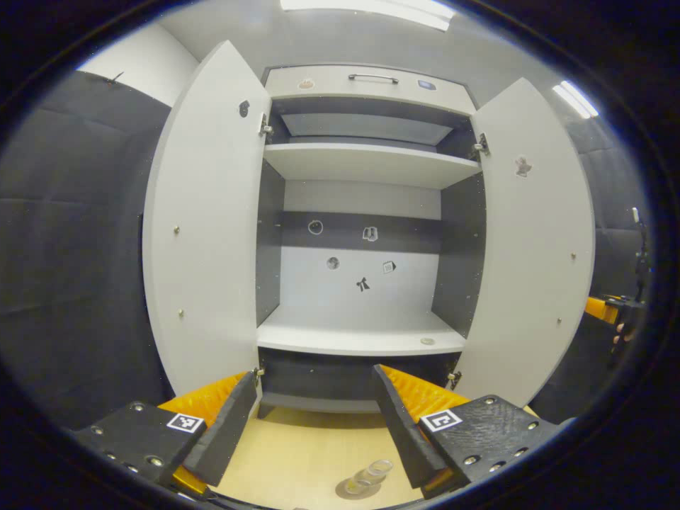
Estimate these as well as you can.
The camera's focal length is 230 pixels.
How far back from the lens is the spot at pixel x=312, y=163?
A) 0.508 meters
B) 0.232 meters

A

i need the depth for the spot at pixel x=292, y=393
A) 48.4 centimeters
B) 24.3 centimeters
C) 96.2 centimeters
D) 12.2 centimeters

A

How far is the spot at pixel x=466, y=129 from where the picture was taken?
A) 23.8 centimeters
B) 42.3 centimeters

B

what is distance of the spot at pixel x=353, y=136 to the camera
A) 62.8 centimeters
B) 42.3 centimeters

A

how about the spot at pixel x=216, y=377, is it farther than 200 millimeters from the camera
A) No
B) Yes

B

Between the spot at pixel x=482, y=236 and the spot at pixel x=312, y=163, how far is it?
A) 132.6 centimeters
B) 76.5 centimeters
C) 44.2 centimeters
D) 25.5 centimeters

C

